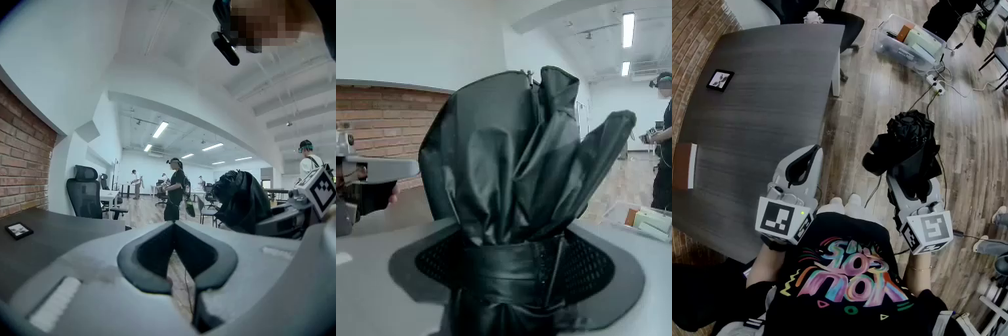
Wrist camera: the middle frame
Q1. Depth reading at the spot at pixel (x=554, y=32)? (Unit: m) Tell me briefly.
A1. Around 2.28 m.

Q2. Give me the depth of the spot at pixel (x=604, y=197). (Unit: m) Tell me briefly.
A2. That's 2.05 m.

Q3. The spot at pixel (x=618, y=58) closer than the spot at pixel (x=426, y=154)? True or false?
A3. False.

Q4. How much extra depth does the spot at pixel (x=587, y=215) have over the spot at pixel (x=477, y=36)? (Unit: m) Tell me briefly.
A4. The gap is 0.69 m.

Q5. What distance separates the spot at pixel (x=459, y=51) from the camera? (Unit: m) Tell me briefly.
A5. Around 0.95 m.

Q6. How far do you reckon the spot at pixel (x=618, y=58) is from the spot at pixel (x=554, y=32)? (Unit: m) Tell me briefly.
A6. Straight line: 2.31 m.

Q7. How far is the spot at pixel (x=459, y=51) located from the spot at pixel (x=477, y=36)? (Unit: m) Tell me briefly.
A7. approx 0.30 m

